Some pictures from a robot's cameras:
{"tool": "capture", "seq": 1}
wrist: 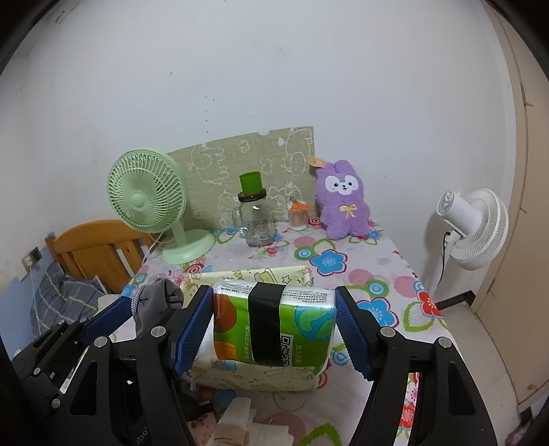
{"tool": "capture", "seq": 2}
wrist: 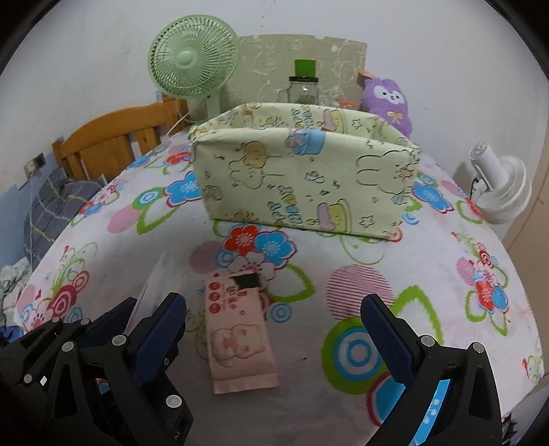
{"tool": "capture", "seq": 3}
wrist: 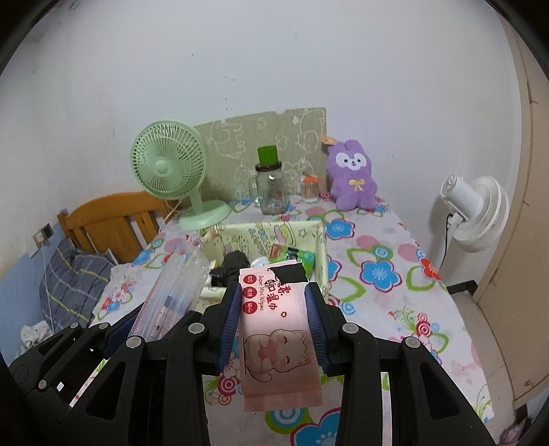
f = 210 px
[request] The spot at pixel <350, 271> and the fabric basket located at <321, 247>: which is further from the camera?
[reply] That's the spot at pixel <350, 271>.
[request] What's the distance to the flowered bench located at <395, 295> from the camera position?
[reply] The flowered bench located at <395, 295> sits about 298 millimeters away.
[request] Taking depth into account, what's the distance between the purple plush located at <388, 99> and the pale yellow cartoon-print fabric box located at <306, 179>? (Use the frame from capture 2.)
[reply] approx 468 millimeters
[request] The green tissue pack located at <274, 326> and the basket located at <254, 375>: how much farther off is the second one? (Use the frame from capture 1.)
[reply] 90 millimeters, approximately.
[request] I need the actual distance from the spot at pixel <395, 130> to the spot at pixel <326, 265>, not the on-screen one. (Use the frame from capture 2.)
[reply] Close to 157 millimeters.
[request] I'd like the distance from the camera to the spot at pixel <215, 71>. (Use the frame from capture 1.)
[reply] About 452 millimeters from the camera.
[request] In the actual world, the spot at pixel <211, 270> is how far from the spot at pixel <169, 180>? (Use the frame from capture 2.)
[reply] Around 205 millimeters.
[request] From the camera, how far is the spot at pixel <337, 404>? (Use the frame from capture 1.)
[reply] Approximately 193 millimeters.
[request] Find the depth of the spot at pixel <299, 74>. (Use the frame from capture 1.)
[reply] Looks like 459 millimeters.
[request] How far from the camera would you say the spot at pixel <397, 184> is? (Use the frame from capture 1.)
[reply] Somewhere near 602 millimeters.
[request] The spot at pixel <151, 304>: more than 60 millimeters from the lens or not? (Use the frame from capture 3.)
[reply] Yes.
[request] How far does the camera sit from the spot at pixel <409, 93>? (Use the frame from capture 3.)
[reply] It's 470 millimeters away.
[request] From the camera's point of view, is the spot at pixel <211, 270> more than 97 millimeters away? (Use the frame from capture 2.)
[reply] Yes.
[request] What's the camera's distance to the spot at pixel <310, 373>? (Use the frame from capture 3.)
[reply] 90 millimeters or so.
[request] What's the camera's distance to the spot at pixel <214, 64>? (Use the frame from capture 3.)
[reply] It's about 479 millimeters away.
